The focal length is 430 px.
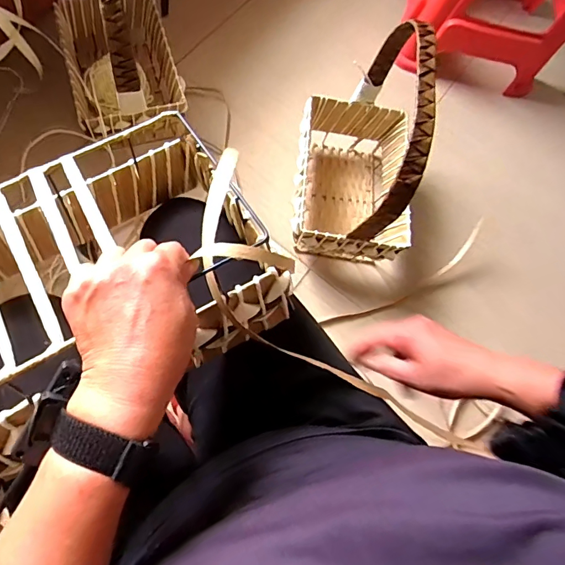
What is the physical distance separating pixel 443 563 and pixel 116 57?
2.630ft

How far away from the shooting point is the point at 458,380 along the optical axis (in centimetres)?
42.3

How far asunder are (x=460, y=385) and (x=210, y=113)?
88.4cm

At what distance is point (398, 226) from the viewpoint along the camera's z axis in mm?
939

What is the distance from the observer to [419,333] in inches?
17.36

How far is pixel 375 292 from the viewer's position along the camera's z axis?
1.062 metres

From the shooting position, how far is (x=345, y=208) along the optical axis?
3.538ft

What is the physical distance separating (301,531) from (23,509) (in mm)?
154

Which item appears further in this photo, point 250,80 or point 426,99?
point 250,80

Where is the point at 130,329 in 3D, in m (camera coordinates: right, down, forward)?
(-0.094, 0.028, 0.256)

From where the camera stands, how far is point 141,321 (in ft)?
0.843

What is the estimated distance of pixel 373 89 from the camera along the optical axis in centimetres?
94.9

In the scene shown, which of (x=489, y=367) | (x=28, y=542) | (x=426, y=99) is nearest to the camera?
(x=28, y=542)

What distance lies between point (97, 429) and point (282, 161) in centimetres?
89.8

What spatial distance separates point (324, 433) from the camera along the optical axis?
43.8 cm

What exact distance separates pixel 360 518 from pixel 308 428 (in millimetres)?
206

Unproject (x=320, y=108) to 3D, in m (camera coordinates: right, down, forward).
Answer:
(0.083, -0.405, 0.992)

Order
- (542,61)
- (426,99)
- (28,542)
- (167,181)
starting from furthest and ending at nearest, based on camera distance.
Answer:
(542,61) → (426,99) → (167,181) → (28,542)

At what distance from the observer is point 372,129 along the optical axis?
1.061m

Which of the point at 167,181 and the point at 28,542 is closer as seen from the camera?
the point at 28,542

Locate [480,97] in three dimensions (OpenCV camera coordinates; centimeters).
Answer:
(58.5, -56.3, 134.8)

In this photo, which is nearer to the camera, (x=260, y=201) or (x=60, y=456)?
(x=60, y=456)

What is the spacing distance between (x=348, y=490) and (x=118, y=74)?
75.8 centimetres
